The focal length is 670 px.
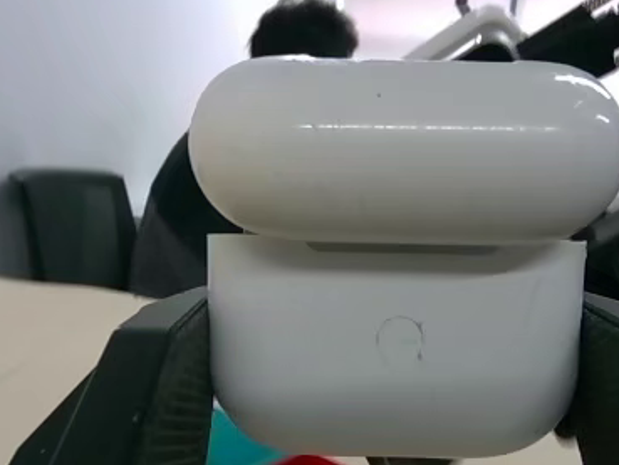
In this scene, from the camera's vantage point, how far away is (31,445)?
0.219ft

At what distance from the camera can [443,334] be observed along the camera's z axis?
8.3 centimetres

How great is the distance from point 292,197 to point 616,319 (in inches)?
1.70

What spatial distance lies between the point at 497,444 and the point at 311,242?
0.117ft

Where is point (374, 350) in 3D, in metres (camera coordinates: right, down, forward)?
(0.008, 0.015, 0.084)

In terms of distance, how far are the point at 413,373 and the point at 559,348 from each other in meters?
0.019

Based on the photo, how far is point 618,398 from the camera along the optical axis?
77 mm

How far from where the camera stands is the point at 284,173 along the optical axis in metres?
0.078

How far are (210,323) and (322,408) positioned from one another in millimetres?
20

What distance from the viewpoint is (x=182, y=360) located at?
0.260ft

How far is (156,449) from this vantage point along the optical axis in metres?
0.067

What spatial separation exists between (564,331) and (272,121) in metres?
0.046

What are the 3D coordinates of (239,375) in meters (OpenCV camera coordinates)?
(-0.009, 0.019, 0.089)

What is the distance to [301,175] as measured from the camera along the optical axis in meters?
0.078

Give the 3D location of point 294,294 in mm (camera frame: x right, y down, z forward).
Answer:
(-2, 8, 86)

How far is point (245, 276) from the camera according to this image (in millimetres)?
89

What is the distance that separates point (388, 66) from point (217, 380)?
48mm

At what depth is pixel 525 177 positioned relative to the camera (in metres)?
0.076
